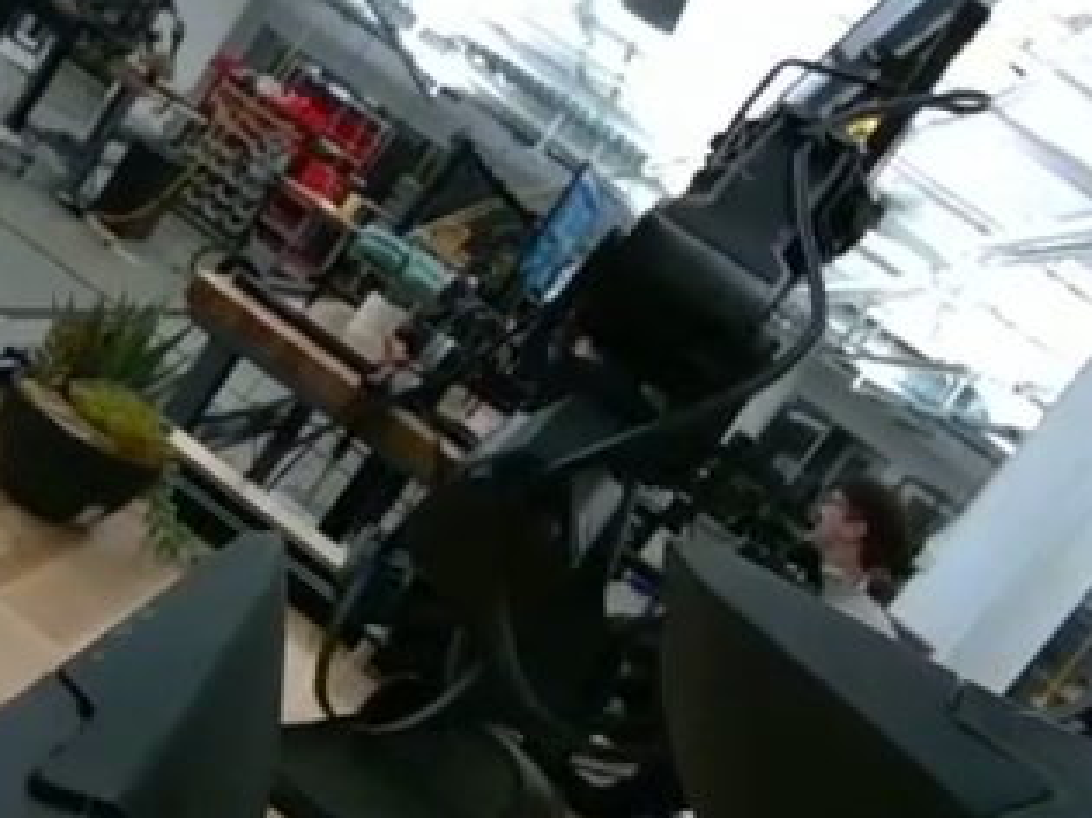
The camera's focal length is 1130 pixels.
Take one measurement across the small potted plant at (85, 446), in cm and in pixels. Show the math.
Real size ≈ 13.5 cm
Edges: (75, 305), (91, 523)
Size in the image = √((91 - 75)² + (523 - 305)²) = 219 px
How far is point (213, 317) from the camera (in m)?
1.907
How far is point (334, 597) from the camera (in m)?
0.782
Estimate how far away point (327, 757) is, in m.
0.547
